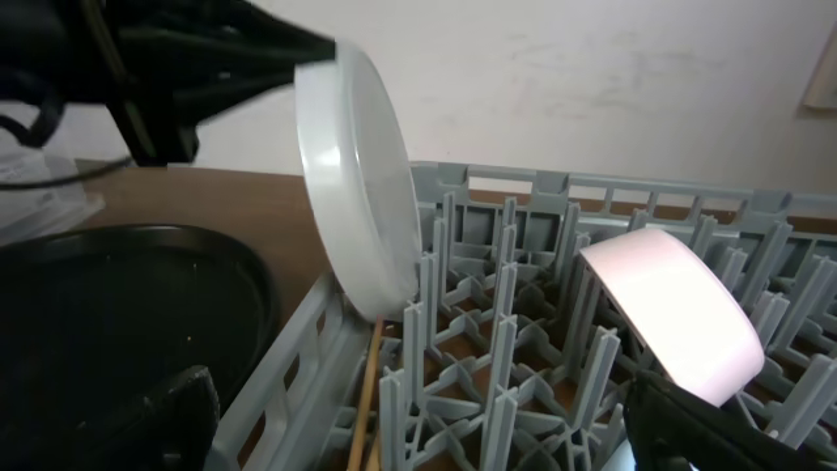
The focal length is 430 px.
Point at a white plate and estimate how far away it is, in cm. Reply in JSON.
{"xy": [356, 165], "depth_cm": 19.9}
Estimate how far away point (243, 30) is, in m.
0.205
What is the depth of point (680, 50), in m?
0.509
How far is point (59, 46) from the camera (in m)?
0.168
